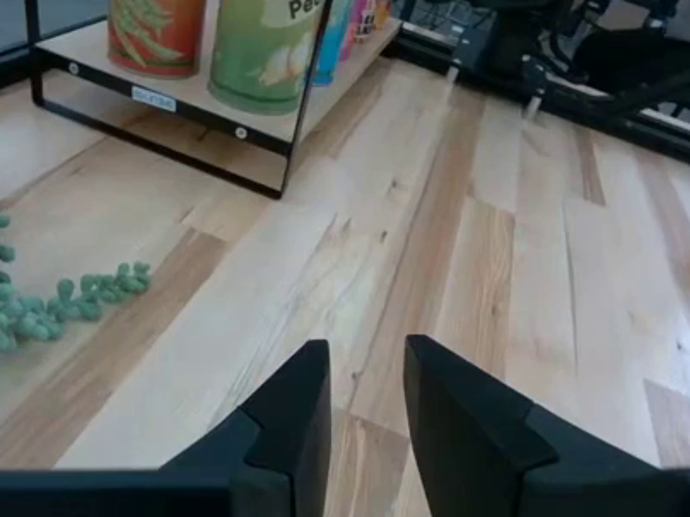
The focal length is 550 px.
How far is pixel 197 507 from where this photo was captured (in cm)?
3.5

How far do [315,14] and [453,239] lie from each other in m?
0.184

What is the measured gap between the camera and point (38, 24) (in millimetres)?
373

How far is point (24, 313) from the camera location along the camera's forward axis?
0.748 ft

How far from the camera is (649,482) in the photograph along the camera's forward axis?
0.040 metres

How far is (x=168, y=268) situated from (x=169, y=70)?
160 millimetres

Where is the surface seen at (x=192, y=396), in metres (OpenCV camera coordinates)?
(-0.070, 0.063, 0.249)

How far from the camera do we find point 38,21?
0.371 metres

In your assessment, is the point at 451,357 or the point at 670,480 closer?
the point at 670,480

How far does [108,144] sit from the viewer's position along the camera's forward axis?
38.7 cm

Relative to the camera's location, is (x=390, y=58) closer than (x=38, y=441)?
No

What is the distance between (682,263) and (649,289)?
7.4 centimetres

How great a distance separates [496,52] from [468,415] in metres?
0.698

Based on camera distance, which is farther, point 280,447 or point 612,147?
point 612,147

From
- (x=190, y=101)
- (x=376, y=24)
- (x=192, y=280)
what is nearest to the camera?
(x=192, y=280)

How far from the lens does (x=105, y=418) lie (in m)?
0.228

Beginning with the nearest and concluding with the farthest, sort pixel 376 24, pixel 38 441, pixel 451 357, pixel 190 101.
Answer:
pixel 451 357 < pixel 38 441 < pixel 190 101 < pixel 376 24

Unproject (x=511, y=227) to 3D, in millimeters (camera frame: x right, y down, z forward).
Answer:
(133, -24, 452)

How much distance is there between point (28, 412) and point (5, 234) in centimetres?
11.9

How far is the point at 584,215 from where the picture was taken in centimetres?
50.5

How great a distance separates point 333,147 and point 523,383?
0.256 m

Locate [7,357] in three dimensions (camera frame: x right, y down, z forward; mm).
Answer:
(-150, 44, 236)

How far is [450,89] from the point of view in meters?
0.675
